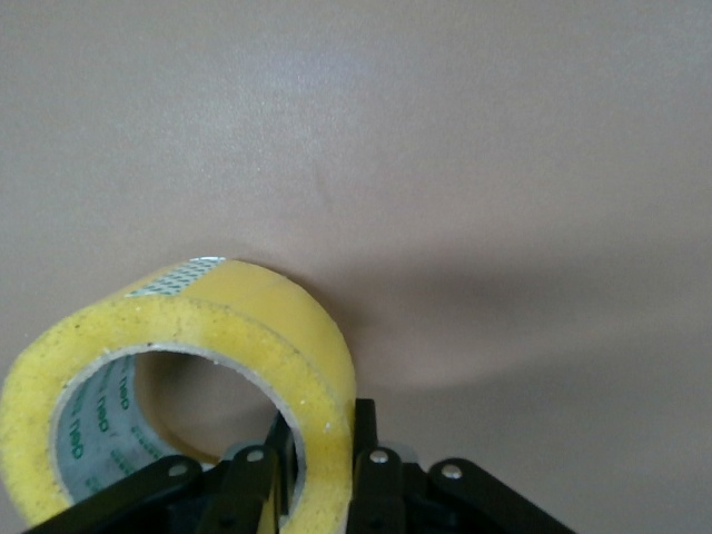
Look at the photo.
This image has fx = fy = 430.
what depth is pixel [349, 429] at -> 13.3 centimetres
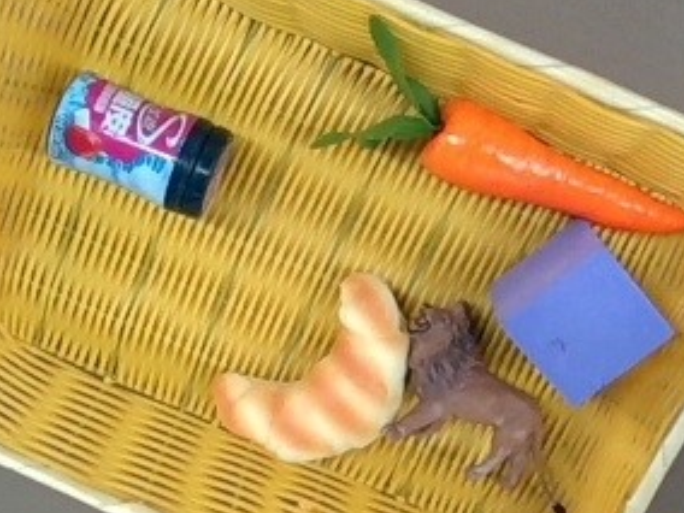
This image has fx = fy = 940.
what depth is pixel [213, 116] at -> 48.7 centimetres
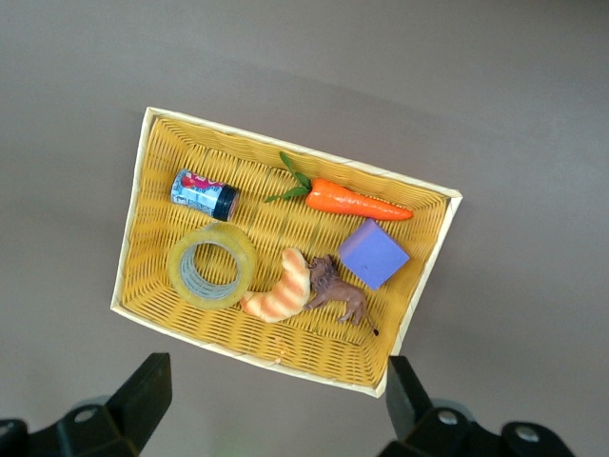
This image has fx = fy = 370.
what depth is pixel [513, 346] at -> 53.0 centimetres
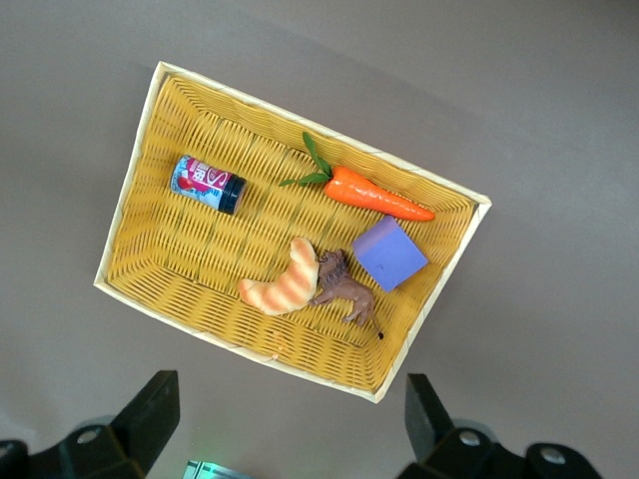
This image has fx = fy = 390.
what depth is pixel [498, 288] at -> 51.7 centimetres
